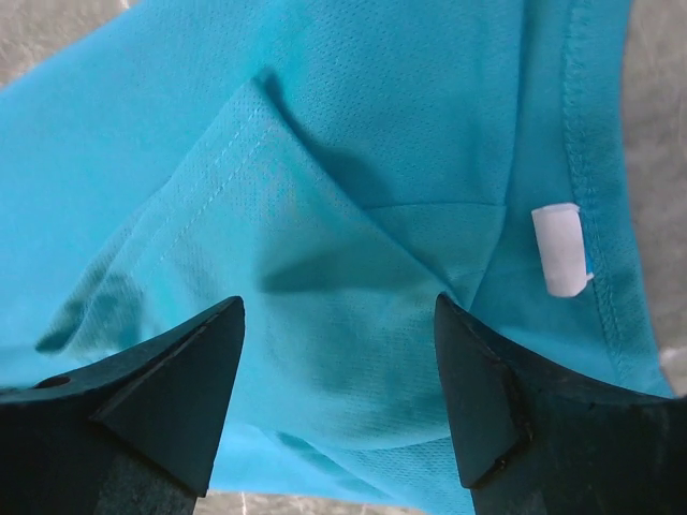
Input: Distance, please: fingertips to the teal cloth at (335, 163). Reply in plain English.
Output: The teal cloth at (335, 163) lies roughly 2.0 in from the fingertips.
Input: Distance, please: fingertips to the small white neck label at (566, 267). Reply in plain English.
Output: The small white neck label at (566, 267) lies roughly 3.0 in from the fingertips.
